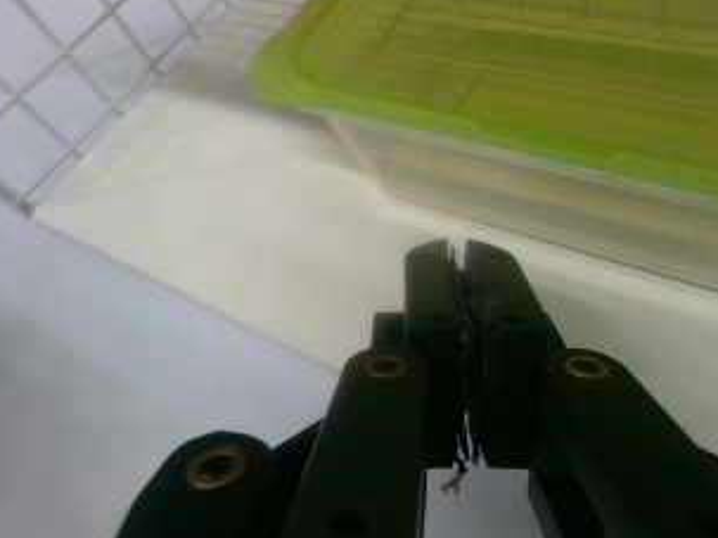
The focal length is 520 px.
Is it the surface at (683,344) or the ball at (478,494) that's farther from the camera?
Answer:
no ball in this image
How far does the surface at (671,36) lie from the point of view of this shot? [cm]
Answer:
16.6
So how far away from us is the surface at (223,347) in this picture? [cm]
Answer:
16.9
